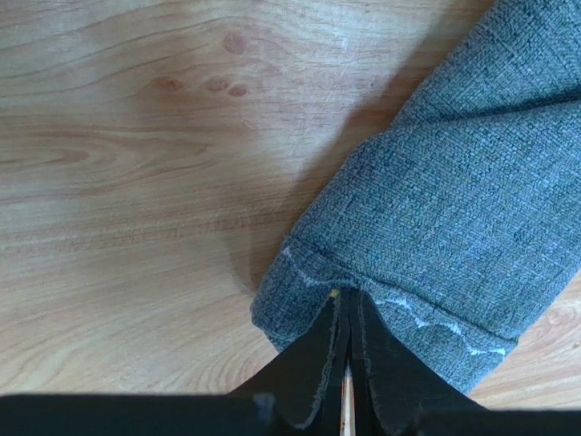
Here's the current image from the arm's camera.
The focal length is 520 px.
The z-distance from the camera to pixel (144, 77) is 12.9 cm.
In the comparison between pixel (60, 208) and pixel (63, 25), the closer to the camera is pixel (63, 25).
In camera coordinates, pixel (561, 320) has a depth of 20.9 cm.
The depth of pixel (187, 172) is 14.2 cm.
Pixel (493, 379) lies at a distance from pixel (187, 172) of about 16.1 cm.
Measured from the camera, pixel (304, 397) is 7.5 cm away.
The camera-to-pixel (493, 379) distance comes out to 21.8 cm.
